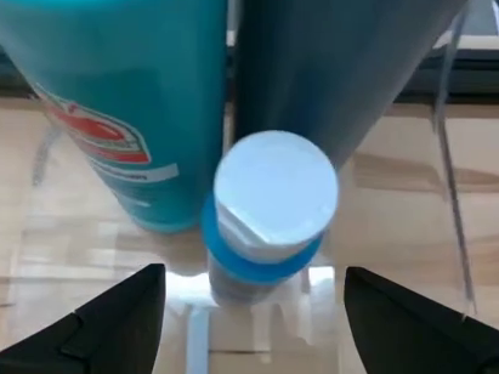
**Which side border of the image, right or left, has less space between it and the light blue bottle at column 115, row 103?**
left

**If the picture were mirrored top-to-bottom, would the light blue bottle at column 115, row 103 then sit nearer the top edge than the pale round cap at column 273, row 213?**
no

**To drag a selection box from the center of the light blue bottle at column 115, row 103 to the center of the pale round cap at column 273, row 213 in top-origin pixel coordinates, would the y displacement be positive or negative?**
positive

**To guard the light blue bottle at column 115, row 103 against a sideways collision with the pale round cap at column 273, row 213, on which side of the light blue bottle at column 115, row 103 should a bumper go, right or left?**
right

